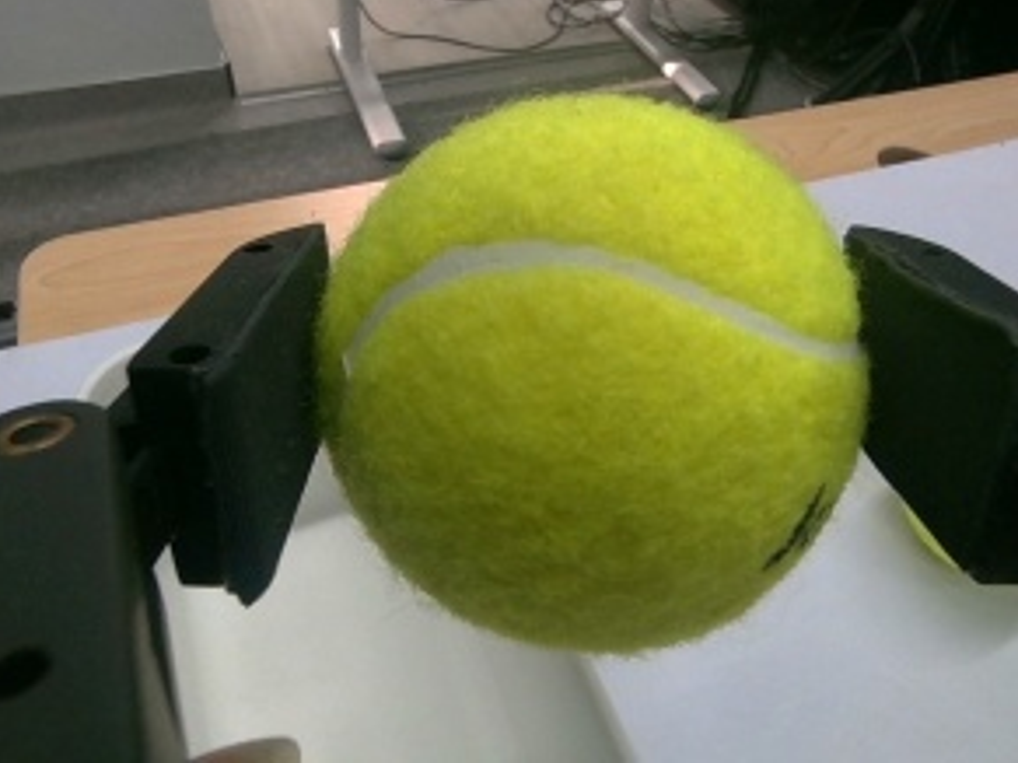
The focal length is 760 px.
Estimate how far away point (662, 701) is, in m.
0.249
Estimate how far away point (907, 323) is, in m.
0.093
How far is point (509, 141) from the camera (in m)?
0.087
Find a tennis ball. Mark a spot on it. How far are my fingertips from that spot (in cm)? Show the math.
Where the fingertips would meet: pixel (568, 310), depth ≈ 10.8 cm
Tennis ball: pixel (592, 365), depth ≈ 7.8 cm
Forward = object depth - fingertip depth = 7.8 - 10.8 = -3.0 cm
Right of the fingertips ≈ 0.1 cm
Down from the fingertips ≈ 0.7 cm
Distance = √(forward² + right² + down²) = √((-3.0)² + 0.1² + 0.7²) = 3.1 cm
